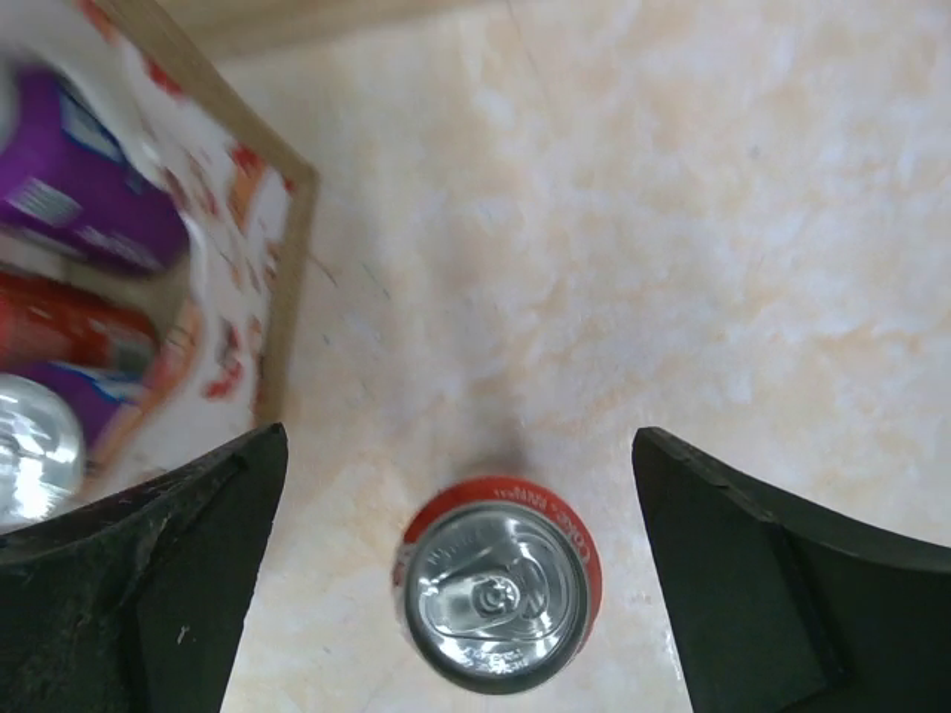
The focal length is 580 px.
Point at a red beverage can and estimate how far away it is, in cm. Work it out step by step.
Position in the image: (497, 571)
Opposite edges: (423, 508), (572, 657)
Size in the image = sqrt((572 - 423)**2 + (657 - 508)**2) = 211 px
True size ~ 5.9 cm
Distance = focal length * true size / size in the image = 580 * 5.9 / 211 = 16.2 cm
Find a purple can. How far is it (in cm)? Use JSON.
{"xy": [75, 196], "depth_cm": 22.0}
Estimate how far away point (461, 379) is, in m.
0.286
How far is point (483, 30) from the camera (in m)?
0.308
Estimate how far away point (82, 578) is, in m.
0.072
